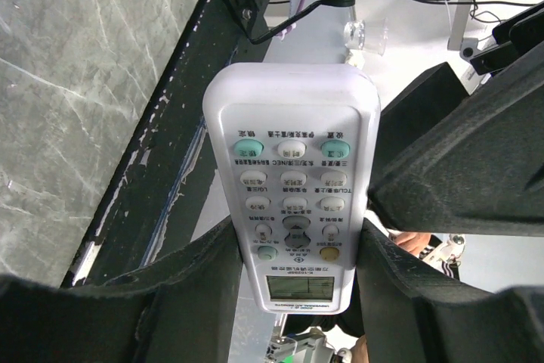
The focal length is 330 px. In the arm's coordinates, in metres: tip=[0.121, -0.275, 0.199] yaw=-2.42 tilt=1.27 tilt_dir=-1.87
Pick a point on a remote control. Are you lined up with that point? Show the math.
Remote control: pixel (292, 113)
Going straight down, the gripper lands at: (32, 170)
Offset right in the picture ≈ -0.044 m, after correcting for the viewing angle (in raw pixels, the point is right of the landing spot)
Offset up in the picture ≈ 0.056 m
Picture right, in the arm's axes = (cos(yaw), sin(yaw)) = (cos(-2.42), sin(-2.42)) = (-0.751, -0.661)
Picture up, in the arm's axes = (-sin(yaw), cos(yaw)) = (0.661, -0.751)
Move = offset right × picture right + offset up × picture up = -0.044 × (-0.751, -0.661) + 0.056 × (0.661, -0.751) = (0.070, -0.013) m
Goal = tip + move = (0.121, -0.275) + (0.070, -0.013) = (0.191, -0.288) m
Distance to move = √(0.070² + (-0.013)²) = 0.071 m
Lined up (within 0.02 m)? 0.071 ≥ 0.02, so no
